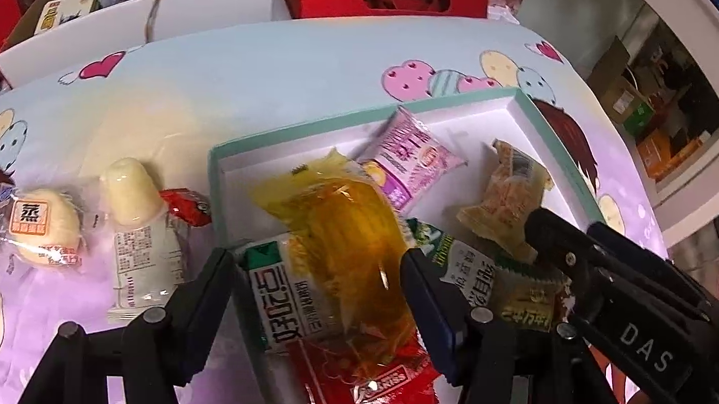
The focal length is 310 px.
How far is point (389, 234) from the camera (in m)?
0.131
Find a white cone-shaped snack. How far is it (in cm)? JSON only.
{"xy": [134, 199], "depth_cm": 17.6}
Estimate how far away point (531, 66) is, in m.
0.314
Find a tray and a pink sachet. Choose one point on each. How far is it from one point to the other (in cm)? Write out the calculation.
Tray: pixel (470, 121), depth ≈ 26.3 cm
Pink sachet: pixel (405, 160), depth ≈ 19.0 cm
Gap across the image ≈ 9.7 cm
Depth gap = 26.3 - 19.0 = 7.3 cm
Distance = √(gap across the image² + depth gap²) = √(9.7² + 7.3²) = 12.1 cm
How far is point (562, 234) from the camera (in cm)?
10.6
